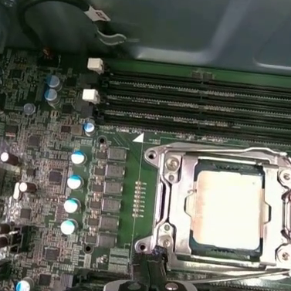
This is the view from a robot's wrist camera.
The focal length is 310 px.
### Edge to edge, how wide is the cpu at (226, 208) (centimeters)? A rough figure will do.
5

